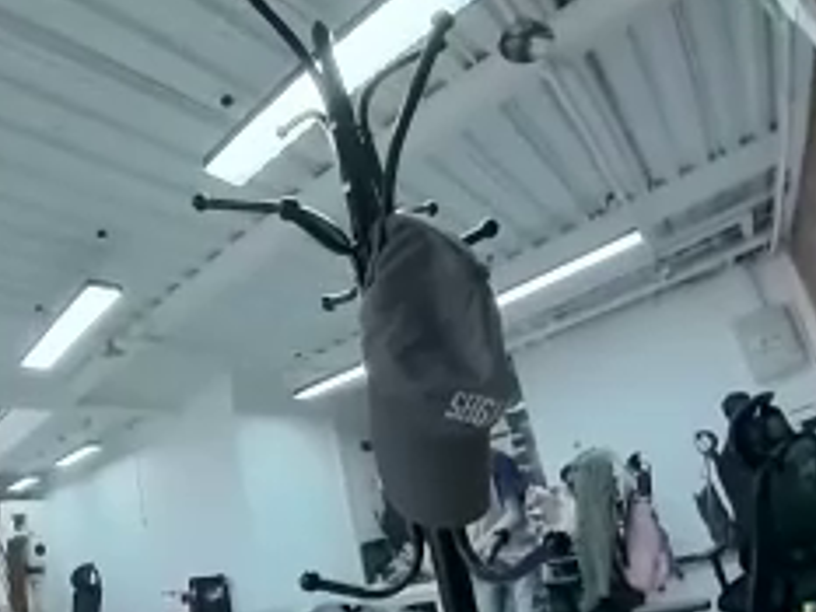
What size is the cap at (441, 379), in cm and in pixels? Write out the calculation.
Physical span ~ 26.5 cm
Edges: (423, 222), (458, 527)
Span in the image = sqrt((458 - 423)**2 + (527 - 222)**2) = 307 px
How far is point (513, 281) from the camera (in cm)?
410.3
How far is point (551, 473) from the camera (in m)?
4.848
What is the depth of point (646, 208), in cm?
345.2
